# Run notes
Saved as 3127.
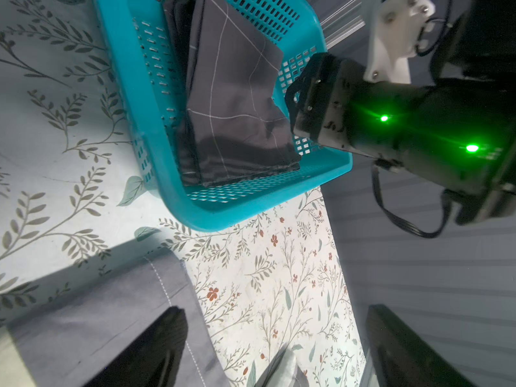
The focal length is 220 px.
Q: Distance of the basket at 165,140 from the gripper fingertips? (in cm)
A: ~10.5 cm
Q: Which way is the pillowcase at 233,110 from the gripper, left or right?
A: Left
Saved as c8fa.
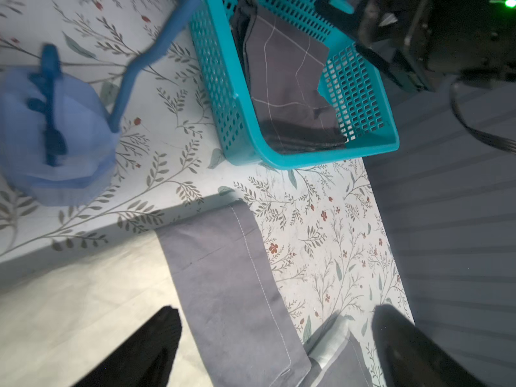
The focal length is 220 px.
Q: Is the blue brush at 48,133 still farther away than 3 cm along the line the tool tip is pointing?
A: Yes
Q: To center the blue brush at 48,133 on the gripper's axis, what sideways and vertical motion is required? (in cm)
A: Left by 10.9 cm; up by 6.4 cm
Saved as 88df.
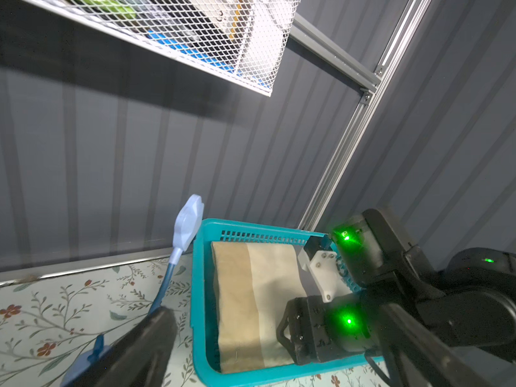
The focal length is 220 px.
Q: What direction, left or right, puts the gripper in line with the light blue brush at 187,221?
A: Left
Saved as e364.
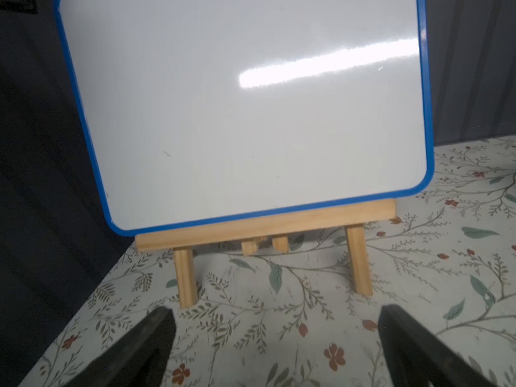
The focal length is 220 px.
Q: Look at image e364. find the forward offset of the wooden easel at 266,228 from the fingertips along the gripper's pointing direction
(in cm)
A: ~8.9 cm
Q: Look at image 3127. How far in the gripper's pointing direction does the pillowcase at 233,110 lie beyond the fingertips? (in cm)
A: ~23.0 cm
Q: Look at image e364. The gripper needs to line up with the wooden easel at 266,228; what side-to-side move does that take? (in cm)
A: Left by 0.6 cm
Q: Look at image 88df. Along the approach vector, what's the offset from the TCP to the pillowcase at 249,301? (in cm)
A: ~16.5 cm
